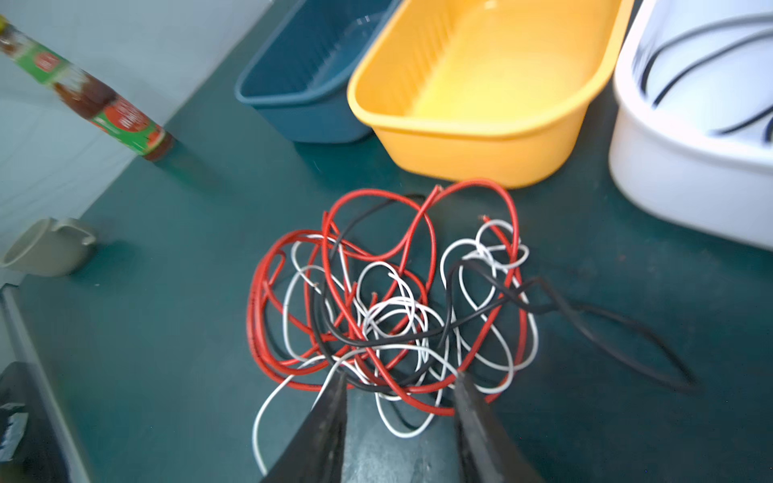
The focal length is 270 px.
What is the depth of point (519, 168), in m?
0.17
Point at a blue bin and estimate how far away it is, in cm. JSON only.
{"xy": [294, 79], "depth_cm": 33.5}
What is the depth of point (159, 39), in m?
0.49
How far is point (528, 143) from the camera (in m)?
0.15
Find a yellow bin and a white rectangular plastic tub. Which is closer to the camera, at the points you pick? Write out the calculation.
Yellow bin: at (476, 83), depth ≈ 25.5 cm
White rectangular plastic tub: at (696, 178), depth ≈ 11.4 cm
Compare the depths: 11.4 < 25.5
Answer: white rectangular plastic tub
